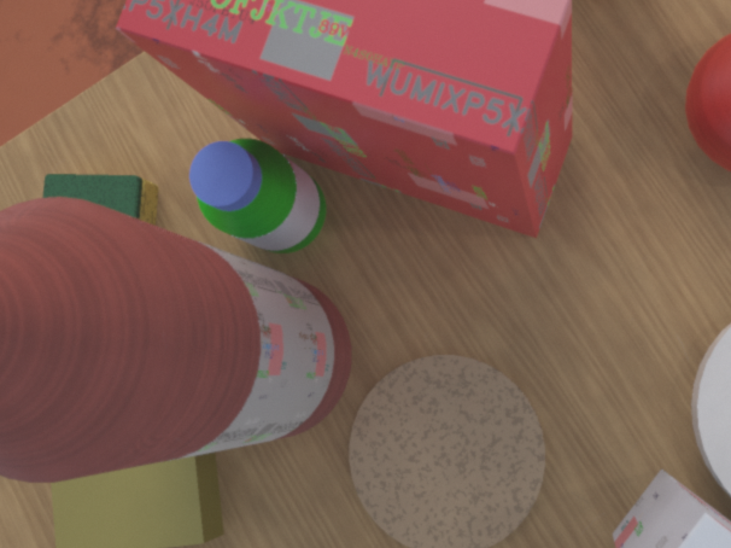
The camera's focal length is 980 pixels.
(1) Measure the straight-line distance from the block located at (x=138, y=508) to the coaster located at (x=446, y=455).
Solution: 0.160 metres.
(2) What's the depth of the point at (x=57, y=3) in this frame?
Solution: 1.648 metres.
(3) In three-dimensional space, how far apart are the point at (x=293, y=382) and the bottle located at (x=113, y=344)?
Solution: 0.151 metres.
